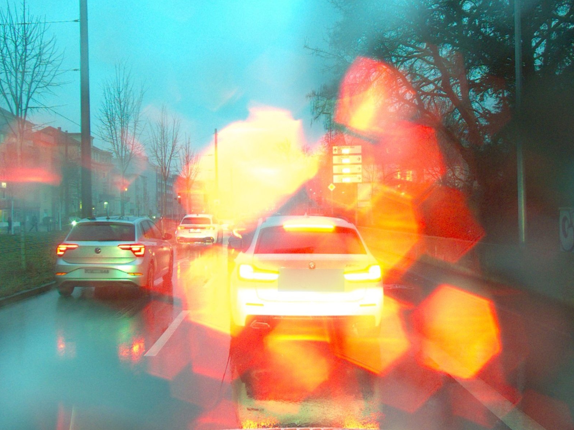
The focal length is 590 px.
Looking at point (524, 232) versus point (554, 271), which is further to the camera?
point (524, 232)

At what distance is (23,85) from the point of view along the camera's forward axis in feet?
44.5

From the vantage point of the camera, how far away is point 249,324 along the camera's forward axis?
6.35 m

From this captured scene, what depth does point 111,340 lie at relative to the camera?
10098mm

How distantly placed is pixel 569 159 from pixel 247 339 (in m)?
10.4

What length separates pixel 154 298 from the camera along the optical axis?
10.4 m

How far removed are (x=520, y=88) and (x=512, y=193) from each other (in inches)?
132

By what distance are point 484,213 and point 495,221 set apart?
1.74 ft

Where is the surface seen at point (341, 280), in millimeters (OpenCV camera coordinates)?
(585, 674, 6367)

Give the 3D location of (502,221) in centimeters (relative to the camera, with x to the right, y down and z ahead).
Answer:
(570, 15, 1557)

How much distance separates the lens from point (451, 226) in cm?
1878

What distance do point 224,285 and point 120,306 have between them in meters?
4.62

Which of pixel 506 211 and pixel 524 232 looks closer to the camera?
pixel 524 232

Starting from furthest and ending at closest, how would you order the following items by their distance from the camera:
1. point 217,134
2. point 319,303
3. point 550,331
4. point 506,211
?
point 217,134 → point 506,211 → point 550,331 → point 319,303

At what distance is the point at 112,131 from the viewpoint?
24.2 metres

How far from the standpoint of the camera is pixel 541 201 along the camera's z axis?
13.8 m

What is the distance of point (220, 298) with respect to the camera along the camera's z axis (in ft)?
20.4

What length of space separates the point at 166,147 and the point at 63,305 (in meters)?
25.2

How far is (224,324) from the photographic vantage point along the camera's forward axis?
6161mm

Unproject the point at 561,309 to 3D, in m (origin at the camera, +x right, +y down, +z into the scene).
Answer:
(4.37, 1.44, 9.36)

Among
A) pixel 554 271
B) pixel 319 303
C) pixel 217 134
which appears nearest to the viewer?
pixel 319 303

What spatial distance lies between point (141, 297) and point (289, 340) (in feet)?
15.6

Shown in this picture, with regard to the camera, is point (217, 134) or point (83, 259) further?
point (217, 134)
